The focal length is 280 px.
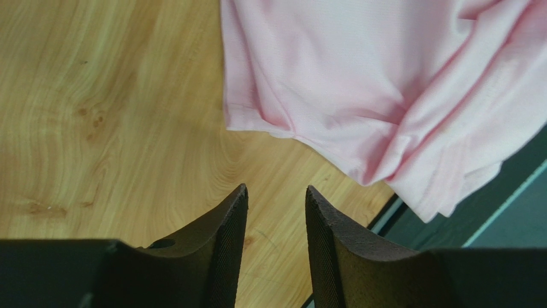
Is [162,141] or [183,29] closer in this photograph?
[183,29]

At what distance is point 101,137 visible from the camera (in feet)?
0.656

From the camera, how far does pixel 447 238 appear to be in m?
0.336

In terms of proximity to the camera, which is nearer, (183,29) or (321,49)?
(183,29)

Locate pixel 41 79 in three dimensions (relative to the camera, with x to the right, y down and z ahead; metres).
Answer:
(-0.151, -0.049, 0.175)

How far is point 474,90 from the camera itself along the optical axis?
247 mm

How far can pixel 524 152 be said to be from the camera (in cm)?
29.5

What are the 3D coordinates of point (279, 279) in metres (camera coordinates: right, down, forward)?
(0.002, 0.139, 0.313)

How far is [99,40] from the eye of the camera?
0.566 feet

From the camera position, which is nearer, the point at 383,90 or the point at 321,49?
the point at 321,49

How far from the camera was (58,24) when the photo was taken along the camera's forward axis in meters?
0.164

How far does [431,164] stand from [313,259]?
8.28 inches

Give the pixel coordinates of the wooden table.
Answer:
(96, 96)

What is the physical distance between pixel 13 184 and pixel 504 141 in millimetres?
427

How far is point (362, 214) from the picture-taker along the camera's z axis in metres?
0.293

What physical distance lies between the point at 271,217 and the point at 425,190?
0.159 meters

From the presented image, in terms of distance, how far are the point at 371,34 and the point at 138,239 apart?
0.259m

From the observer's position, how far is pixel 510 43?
0.768 feet
